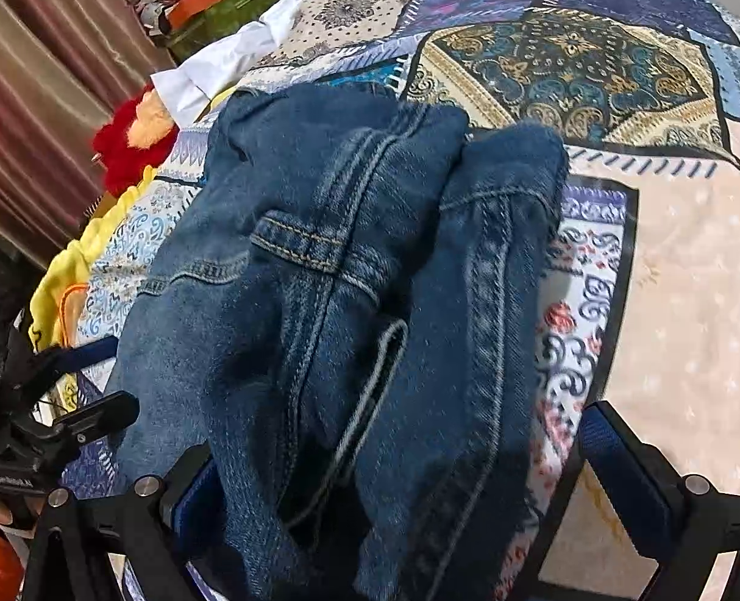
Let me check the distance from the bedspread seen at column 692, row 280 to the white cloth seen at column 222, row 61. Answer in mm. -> 747 millimetres.
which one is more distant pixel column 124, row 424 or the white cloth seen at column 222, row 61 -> The white cloth seen at column 222, row 61.
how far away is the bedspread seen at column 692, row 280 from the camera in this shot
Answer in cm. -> 12.4 centimetres.
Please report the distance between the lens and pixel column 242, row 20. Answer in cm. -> 118.3 centimetres.
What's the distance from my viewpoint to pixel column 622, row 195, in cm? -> 15.9 centimetres.
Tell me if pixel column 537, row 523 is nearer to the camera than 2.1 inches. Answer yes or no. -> No.
